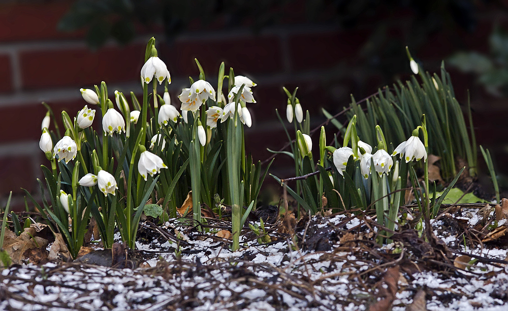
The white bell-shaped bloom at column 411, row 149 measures 1.0 inches across.
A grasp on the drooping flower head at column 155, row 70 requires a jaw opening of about 1.0 inches.
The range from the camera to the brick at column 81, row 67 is 43.8 inches.
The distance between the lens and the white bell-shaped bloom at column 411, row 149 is 21.9 inches.
